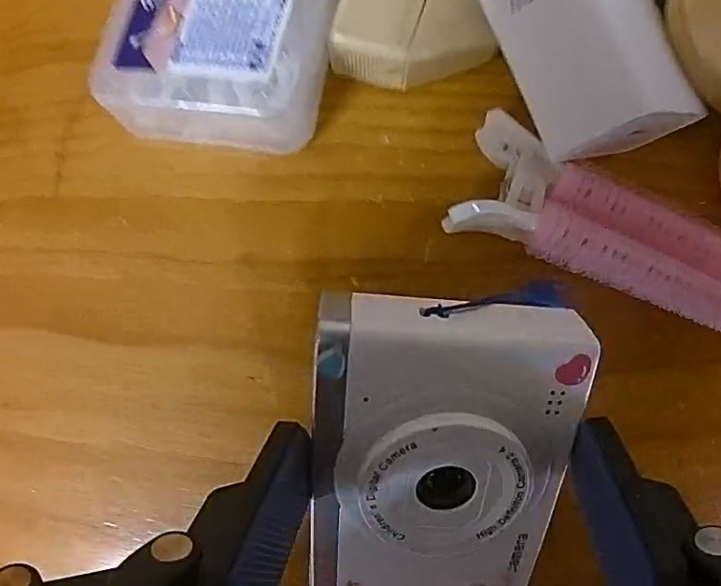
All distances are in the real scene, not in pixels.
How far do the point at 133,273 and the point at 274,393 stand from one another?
5.9 cm

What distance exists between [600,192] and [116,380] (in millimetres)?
158

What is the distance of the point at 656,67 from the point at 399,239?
0.089m

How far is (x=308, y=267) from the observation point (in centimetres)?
17.2

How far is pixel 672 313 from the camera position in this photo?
0.550 feet

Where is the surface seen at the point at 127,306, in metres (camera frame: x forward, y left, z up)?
(0.174, 0.075, -0.004)

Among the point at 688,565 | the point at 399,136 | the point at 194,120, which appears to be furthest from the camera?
the point at 399,136

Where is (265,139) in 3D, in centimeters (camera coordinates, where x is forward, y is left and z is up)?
(15.9, 2.8, 4.3)

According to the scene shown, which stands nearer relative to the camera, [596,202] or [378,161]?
[596,202]

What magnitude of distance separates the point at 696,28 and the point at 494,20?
2.28 inches

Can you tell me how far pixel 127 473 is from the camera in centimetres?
17.2

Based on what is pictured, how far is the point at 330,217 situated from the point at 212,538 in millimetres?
109

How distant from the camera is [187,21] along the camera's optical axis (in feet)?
0.458

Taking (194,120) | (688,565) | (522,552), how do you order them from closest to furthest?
(688,565)
(522,552)
(194,120)

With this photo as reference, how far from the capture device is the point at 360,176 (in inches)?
6.75

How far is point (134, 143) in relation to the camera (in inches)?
6.86

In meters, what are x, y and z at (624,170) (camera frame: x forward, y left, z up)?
(0.168, -0.084, 0.040)

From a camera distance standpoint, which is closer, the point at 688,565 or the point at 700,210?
the point at 688,565

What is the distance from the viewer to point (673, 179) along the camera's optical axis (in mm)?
168

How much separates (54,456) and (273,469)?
117mm

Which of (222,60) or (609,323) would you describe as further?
(609,323)

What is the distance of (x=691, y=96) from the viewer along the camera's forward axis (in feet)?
0.438

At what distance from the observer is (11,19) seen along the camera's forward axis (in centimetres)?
17.7
